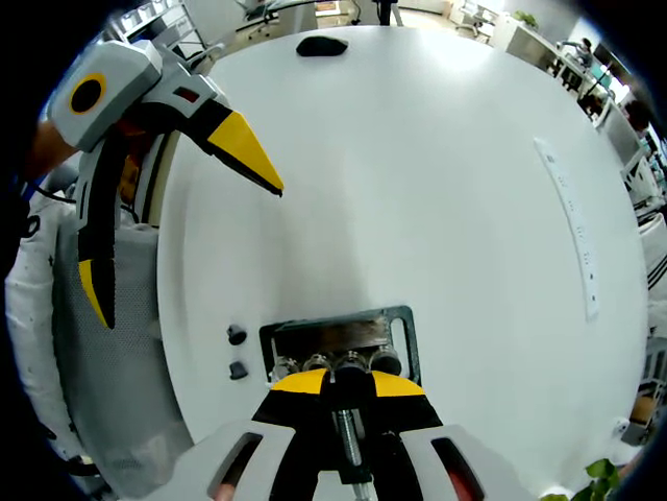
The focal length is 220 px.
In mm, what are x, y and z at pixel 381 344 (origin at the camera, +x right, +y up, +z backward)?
(26, -53, -142)

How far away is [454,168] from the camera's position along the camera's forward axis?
0.209 metres

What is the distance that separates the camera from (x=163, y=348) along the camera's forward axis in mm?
208

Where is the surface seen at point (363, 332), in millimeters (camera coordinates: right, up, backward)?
(13, -44, -145)

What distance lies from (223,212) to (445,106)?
32.1 cm

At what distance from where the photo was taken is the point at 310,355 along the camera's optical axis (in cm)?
14.3

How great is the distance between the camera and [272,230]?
20.6 centimetres

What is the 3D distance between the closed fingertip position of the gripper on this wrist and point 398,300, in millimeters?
85

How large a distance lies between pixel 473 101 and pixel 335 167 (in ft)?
0.868

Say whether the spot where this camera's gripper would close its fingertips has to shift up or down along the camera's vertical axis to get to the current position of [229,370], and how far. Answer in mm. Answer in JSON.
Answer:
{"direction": "down", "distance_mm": 43}

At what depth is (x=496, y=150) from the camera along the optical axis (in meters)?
0.213

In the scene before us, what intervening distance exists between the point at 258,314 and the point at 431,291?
16.1cm

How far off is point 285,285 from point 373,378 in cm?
12.7

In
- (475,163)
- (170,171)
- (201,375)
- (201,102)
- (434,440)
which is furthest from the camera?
(170,171)

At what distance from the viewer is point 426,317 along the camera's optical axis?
0.186 meters

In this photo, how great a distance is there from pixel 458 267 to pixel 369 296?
0.090 meters

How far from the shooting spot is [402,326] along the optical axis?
0.605 feet

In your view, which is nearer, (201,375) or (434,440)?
(434,440)

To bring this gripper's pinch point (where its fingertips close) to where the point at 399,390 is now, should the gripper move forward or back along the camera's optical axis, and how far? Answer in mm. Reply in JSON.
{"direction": "back", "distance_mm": 45}

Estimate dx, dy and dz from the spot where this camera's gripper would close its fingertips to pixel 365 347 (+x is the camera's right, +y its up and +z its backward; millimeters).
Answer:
(10, 8, -16)

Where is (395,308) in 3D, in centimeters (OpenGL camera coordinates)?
(4.5, -3.6, -18.6)

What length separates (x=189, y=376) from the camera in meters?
0.185

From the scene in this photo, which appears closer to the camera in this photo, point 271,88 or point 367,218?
point 367,218

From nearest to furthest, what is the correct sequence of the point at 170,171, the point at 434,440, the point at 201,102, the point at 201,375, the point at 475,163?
1. the point at 434,440
2. the point at 201,102
3. the point at 201,375
4. the point at 475,163
5. the point at 170,171

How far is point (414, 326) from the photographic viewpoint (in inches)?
7.16

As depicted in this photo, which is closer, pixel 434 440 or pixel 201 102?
pixel 434 440

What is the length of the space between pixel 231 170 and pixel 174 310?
0.586ft
